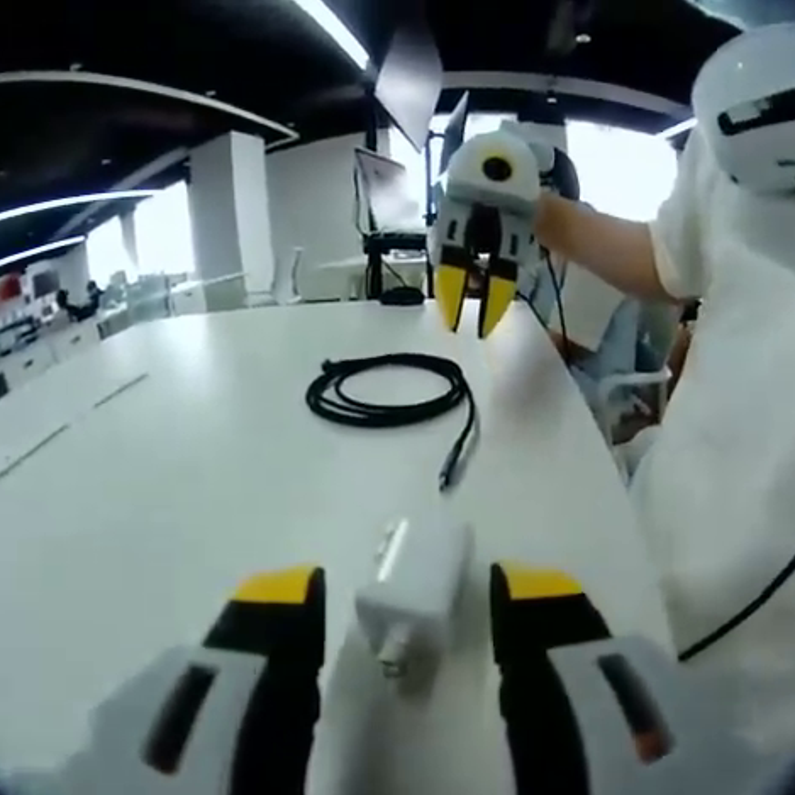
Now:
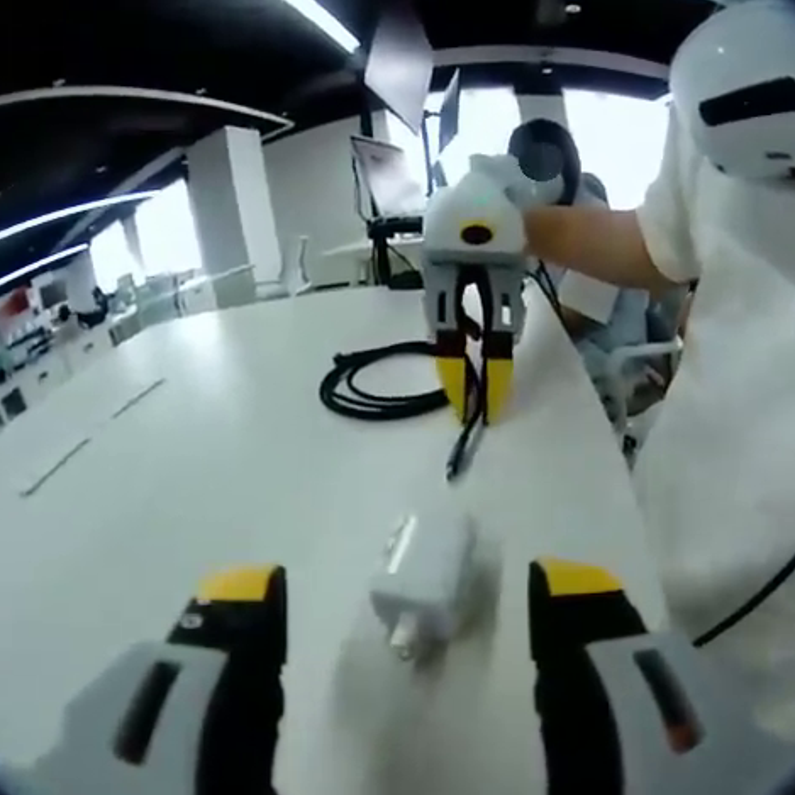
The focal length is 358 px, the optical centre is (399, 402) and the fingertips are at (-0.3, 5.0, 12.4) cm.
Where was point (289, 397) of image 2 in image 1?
[275, 401]
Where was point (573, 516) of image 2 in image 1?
[569, 526]
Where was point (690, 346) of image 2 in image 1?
[693, 356]
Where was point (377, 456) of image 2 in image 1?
[365, 463]
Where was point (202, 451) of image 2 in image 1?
[182, 447]
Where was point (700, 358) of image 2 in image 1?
[703, 366]
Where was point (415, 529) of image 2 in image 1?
[407, 534]
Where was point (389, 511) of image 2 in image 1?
[377, 517]
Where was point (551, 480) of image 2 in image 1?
[545, 491]
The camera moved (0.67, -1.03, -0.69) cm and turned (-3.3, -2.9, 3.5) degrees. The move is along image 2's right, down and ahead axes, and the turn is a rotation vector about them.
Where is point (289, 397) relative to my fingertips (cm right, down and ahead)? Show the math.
Match in image 1: (275, 401)
Lens distortion: too large to triangulate
Depth: about 34.8 cm
Right of the camera: about -11.1 cm
Down from the camera: about -0.5 cm
Offset = (right, down, depth) - fingertips = (-11.1, -0.5, 34.8) - (-0.3, 5.0, 12.4) = (-10.8, -5.5, 22.4) cm
Would closing now pinch that exact spot? no
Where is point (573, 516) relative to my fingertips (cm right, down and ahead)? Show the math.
Match in image 1: (569, 526)
Lens distortion: large, but it has little effect on this depth
Without the rotation = (569, 526) rotated by (3.3, 2.9, -3.5) degrees = (595, 495)
Shift in x = 595 - 573 = 22 px
Pixels from centre = 595 - 399 = 196 px
Depth = (focal length * move right - pixels from centre * move ahead) / shift = (358 * 0.67 - 196 * (-0.69)) / 22 = (239.86 - (-135.24)) / 22 = 375.1 / 22 = 17.1 cm
Right of the camera: about 9.5 cm
Down from the camera: about 6.1 cm
Offset = (right, down, depth) - fingertips = (9.5, 6.1, 17.1) - (-0.3, 5.0, 12.4) = (9.8, 1.1, 4.7) cm
Would closing now pinch that exact spot? no
